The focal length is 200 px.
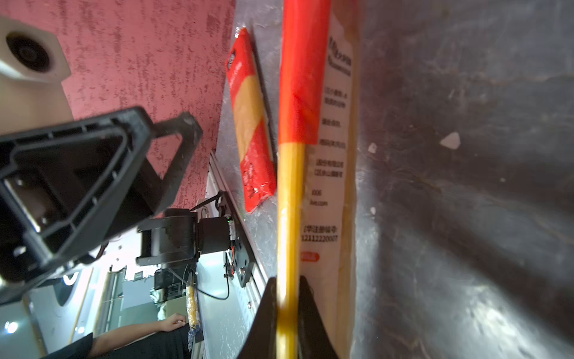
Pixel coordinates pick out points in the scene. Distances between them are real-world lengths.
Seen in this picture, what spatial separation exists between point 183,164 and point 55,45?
0.387 feet

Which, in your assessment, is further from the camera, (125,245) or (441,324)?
(125,245)

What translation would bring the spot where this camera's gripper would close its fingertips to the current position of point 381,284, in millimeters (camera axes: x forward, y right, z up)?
(48, 70, -21)

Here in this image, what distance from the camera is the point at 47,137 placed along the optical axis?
0.098 meters

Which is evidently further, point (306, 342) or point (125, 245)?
point (125, 245)

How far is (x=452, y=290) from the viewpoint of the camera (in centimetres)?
10.9

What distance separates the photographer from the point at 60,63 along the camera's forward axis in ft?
0.471

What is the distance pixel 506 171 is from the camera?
0.304 feet

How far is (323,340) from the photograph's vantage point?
0.062 metres

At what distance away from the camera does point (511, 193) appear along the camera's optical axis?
0.299ft

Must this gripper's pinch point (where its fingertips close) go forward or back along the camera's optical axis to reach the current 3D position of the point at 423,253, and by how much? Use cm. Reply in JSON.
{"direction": "forward", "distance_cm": 2.6}

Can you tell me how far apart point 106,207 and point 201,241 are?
27.4cm

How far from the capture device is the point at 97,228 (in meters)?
0.105

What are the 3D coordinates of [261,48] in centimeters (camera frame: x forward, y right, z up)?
(32.9, -3.6, 19.4)

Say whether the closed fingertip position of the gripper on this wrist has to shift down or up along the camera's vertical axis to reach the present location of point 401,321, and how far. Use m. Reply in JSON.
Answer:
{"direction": "down", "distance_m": 0.037}

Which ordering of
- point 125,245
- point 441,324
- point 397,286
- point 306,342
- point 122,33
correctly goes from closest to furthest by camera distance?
point 306,342 → point 441,324 → point 397,286 → point 125,245 → point 122,33

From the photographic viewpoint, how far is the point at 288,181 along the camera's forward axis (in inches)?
2.63

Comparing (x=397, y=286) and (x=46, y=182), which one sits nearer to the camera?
(x=46, y=182)

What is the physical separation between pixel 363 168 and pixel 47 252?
0.623 ft

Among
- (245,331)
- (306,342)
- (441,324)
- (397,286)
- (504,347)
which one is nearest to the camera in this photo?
(306,342)

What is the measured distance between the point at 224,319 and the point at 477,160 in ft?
1.745

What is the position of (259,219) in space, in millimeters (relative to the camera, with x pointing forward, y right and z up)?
(318, -38, -63)

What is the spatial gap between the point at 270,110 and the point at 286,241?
0.254 metres

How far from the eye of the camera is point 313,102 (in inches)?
2.66

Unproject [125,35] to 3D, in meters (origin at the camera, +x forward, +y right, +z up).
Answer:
(0.437, -0.343, 0.285)

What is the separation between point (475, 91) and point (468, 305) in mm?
102

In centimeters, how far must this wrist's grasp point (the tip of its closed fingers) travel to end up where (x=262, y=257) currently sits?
22.4
